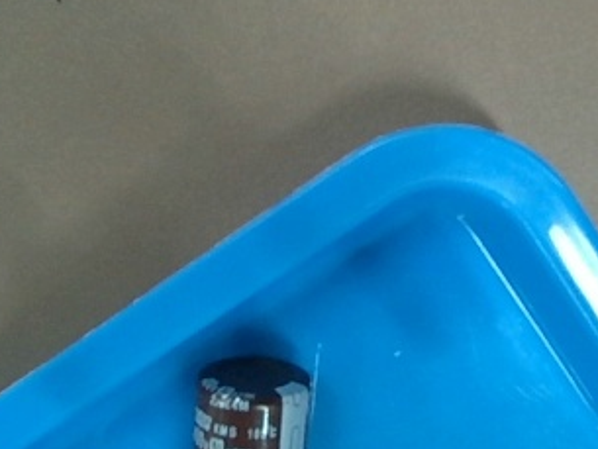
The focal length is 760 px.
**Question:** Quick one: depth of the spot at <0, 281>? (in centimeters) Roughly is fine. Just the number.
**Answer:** 22

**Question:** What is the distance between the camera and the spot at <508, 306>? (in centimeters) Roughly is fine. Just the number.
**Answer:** 20

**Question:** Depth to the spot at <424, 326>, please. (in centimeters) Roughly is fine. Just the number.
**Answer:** 21

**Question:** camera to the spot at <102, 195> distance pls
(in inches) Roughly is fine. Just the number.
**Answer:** 8

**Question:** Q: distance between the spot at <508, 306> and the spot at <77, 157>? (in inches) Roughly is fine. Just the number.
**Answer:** 5

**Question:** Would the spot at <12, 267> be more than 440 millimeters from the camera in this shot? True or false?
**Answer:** false

